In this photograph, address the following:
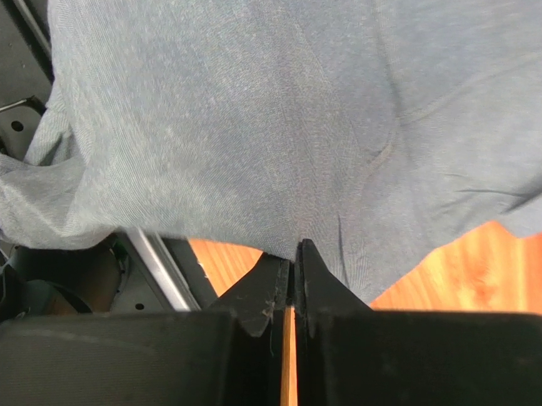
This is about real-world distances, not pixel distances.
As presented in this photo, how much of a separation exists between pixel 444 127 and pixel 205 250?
18.3 centimetres

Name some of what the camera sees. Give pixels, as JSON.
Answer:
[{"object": "grey shirt", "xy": [324, 99]}]

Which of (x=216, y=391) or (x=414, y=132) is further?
(x=414, y=132)

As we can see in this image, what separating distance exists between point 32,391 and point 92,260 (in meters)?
0.22

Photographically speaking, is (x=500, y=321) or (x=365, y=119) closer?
(x=500, y=321)

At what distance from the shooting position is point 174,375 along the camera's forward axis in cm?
3.2

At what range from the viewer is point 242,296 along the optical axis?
0.298 feet

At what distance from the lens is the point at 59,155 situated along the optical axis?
24.4 cm

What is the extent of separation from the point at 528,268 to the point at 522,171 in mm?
100

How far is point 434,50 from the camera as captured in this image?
232 mm

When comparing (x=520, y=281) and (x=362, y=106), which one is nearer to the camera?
(x=362, y=106)

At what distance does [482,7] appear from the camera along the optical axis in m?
0.22

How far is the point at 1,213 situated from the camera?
0.26 metres

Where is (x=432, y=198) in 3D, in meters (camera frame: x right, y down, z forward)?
(0.114, -0.003, 0.276)

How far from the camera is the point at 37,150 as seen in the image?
9.48 inches

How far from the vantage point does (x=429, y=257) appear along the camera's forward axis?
30.8cm

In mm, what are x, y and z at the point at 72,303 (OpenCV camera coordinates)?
(-83, 42, 174)

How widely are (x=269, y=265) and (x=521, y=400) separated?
0.09 meters
